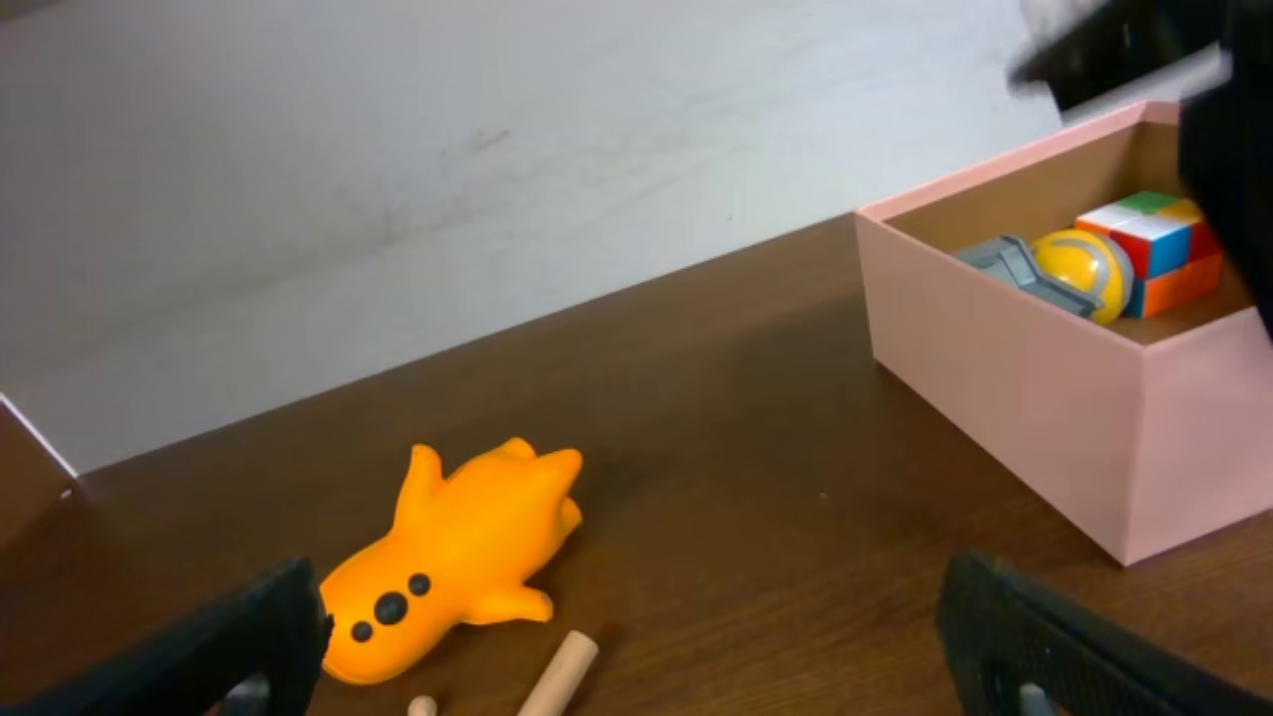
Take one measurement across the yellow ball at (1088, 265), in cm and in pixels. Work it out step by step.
Actual size ≈ 5.2 cm
Edge pixels: (1055, 234), (1127, 302)
Size in the image = sqrt((1127 - 1055)^2 + (302 - 234)^2) = 99 px
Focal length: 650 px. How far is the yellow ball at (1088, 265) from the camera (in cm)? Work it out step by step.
Distance from the camera = focal length * actual size / size in the image = 650 * 5.2 / 99 = 34.1 cm
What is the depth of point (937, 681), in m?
0.237
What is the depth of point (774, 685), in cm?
25.5
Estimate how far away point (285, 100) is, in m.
0.526
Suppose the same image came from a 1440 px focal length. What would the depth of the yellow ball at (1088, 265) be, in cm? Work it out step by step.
Distance from the camera = focal length * actual size / size in the image = 1440 * 5.2 / 99 = 75.6 cm
